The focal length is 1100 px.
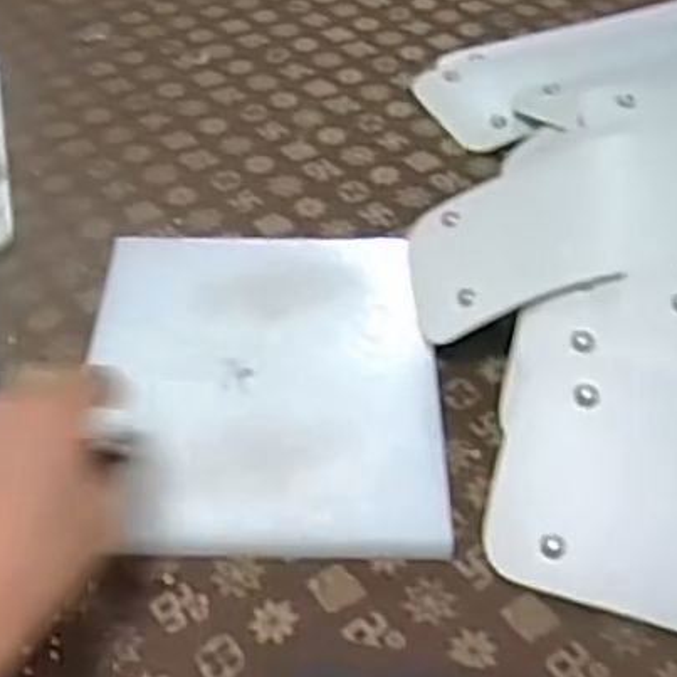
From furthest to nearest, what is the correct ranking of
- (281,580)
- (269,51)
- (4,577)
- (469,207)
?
(269,51), (469,207), (281,580), (4,577)

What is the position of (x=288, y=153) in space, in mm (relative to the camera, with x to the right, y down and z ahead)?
(-37, -137, 806)

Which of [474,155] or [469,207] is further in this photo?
[474,155]

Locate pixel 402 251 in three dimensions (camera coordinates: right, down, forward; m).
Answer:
(0.040, -0.054, 0.684)

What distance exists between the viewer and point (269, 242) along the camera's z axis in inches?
27.70

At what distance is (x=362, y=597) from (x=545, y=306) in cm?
18.9

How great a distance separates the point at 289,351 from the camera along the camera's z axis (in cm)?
63.6

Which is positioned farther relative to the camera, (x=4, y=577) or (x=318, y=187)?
(x=318, y=187)

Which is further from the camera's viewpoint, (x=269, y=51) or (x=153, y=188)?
(x=269, y=51)

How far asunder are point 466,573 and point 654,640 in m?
0.092

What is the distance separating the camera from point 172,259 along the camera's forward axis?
2.264 feet

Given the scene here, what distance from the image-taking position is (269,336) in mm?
644

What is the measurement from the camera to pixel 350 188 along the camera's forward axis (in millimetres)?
778

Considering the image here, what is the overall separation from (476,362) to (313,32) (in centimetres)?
41.1

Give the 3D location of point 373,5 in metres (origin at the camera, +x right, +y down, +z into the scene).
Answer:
(0.032, -0.300, 0.976)

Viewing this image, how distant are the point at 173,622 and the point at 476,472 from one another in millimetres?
176

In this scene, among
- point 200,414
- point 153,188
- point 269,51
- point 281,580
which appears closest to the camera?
point 281,580

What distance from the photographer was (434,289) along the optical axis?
65.3cm

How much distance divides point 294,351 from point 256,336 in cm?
2.5

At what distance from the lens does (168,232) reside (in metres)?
0.744

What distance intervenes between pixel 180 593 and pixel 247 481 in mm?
69

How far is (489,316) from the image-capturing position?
630mm

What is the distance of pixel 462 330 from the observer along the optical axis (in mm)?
635
